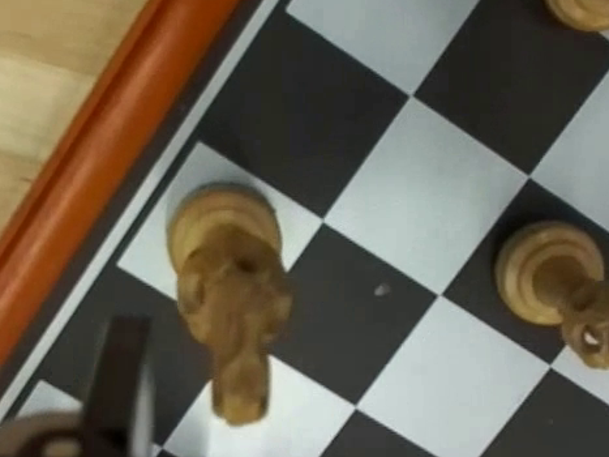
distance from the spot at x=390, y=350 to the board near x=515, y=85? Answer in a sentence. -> They're about 79 mm apart.
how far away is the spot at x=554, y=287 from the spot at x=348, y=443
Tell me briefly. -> roughly 73 mm
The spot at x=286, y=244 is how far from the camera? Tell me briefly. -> 256 mm from the camera.
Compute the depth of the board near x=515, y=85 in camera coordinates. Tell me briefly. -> Close to 252 mm.
